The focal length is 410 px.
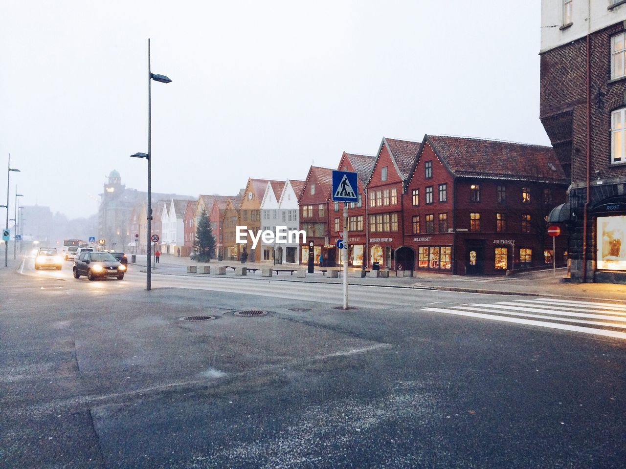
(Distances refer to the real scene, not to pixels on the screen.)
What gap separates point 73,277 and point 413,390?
28.3 m

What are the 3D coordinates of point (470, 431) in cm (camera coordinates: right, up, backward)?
(149, -186, -390)

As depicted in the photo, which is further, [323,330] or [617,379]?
[323,330]

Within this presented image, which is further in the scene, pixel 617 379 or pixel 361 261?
pixel 361 261

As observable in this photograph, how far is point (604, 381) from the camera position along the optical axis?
5.26 m

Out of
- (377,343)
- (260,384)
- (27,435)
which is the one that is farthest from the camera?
(377,343)

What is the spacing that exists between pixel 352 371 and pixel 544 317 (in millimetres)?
6516

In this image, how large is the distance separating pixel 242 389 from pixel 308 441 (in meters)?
1.61

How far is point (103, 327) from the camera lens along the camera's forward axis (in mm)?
9070

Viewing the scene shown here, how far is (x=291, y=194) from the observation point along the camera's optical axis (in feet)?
186

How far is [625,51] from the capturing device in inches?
752

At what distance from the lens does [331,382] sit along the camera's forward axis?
534 centimetres

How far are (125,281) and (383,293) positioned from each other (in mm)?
15693

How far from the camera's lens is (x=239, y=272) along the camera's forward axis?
34000mm

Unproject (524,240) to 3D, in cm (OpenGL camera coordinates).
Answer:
(1801, -52, -3522)

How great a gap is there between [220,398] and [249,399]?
35 centimetres

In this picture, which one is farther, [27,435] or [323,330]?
[323,330]

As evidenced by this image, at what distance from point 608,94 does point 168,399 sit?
23.4m

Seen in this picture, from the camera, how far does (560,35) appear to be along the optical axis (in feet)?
73.0

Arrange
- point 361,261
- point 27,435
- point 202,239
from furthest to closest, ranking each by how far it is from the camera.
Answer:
point 202,239 > point 361,261 > point 27,435

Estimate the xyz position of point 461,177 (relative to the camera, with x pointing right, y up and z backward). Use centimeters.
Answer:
(1190, 457, -3316)

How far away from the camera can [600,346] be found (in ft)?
23.0

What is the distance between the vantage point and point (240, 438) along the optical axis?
379 centimetres
